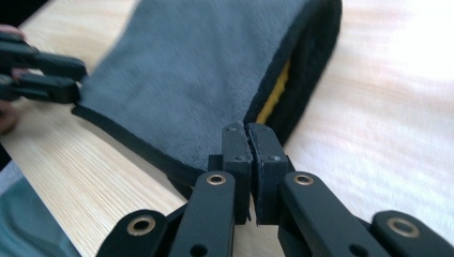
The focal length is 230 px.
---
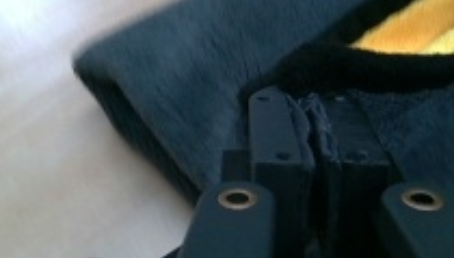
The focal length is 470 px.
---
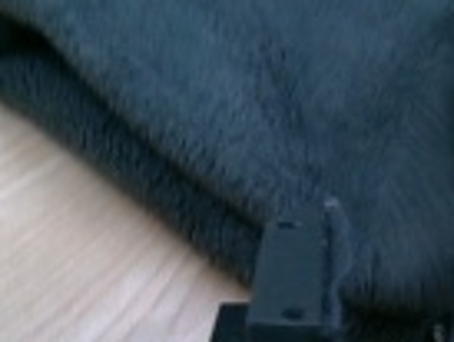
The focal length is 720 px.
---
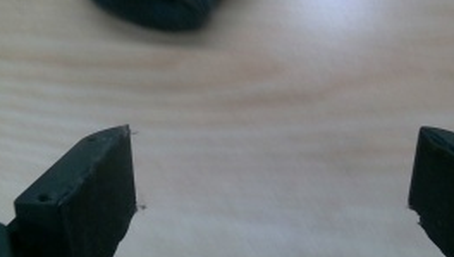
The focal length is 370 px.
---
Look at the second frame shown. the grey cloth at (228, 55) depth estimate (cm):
15
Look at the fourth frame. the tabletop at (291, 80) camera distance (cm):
18
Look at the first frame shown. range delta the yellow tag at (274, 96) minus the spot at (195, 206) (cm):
8
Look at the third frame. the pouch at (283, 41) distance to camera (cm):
17
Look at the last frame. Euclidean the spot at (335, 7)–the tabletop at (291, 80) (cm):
6
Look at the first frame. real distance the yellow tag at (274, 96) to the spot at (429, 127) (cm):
8
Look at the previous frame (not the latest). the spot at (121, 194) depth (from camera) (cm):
16
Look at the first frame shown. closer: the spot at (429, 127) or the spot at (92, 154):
spot at (429, 127)
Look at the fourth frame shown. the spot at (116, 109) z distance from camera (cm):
18
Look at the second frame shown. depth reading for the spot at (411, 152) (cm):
15
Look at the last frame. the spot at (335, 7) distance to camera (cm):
21
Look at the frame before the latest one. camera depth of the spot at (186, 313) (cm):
14
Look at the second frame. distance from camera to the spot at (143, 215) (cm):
14
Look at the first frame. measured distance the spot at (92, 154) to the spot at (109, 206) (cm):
6
